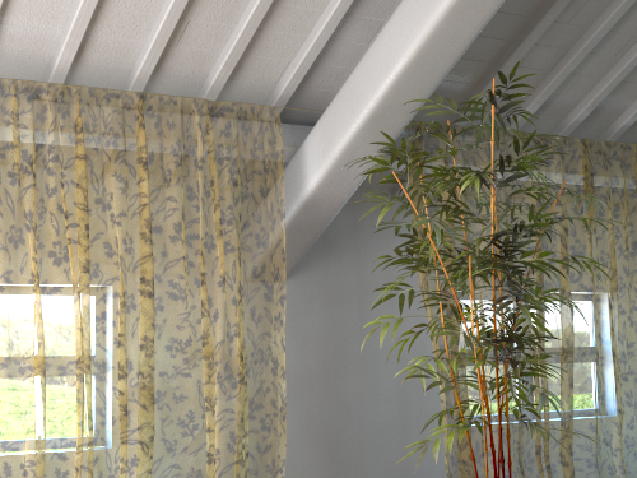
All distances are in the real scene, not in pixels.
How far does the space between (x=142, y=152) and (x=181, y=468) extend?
8.07 metres

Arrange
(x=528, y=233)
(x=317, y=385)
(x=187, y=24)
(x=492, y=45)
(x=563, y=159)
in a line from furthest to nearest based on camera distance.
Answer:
1. (x=563, y=159)
2. (x=317, y=385)
3. (x=492, y=45)
4. (x=187, y=24)
5. (x=528, y=233)

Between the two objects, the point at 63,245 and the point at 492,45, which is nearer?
the point at 492,45

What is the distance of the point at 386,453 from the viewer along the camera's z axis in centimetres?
746

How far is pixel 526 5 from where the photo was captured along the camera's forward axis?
6312 millimetres

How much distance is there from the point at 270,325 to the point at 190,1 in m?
6.25

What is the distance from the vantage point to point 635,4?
21.5 feet

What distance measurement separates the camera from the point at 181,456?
451 inches

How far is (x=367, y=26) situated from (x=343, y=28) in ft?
0.45

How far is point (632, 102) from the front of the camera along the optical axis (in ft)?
24.5

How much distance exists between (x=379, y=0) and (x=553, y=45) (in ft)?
4.29

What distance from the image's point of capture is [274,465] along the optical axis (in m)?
11.2

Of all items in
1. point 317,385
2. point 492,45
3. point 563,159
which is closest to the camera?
point 492,45

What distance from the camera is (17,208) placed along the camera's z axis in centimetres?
1206

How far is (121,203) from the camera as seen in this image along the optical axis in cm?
1206

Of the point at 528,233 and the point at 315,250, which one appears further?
the point at 315,250

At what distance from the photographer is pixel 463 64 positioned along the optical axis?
665 centimetres

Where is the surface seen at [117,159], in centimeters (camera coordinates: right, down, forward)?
(-215, -85, 1220)

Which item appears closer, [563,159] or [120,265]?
[563,159]

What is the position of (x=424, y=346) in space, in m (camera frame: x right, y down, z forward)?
(0.73, 0.73, 7.70)

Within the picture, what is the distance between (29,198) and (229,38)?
6.94 m

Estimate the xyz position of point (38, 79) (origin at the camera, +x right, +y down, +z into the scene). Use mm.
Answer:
(-1450, -828, 5897)

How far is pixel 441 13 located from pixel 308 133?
1567mm
